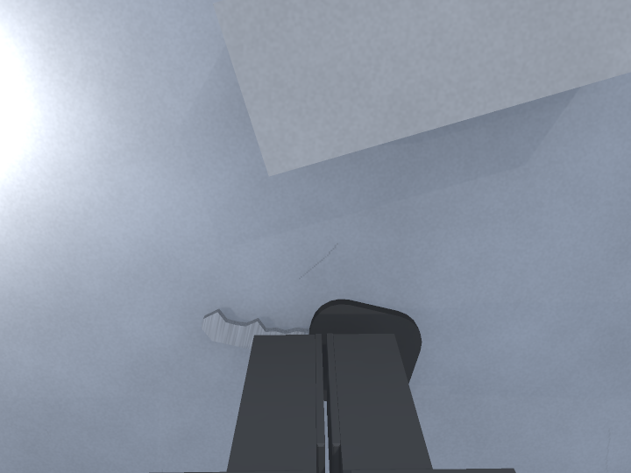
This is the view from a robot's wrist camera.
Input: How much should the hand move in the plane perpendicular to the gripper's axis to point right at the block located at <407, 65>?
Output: The gripper is lined up with the block located at <407, 65> once it moves 1.2 centimeters right and 6.6 centimeters up.
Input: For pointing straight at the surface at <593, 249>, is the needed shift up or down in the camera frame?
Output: Per the wrist feed, pointing the jaws at the surface at <593, 249> needs a move up.
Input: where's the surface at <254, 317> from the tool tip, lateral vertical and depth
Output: The move that takes the tool tip to the surface at <254, 317>, in its own frame, is 1.7 centimeters left, 0.7 centimeters up and 1.2 centimeters forward.
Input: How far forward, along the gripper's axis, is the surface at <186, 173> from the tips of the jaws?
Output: To be level with the surface at <186, 173>, the gripper must still advance 1.3 centimeters.
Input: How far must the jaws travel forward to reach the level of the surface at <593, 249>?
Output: The approach-axis offset between the TCP and the surface at <593, 249> is 1.1 centimeters.
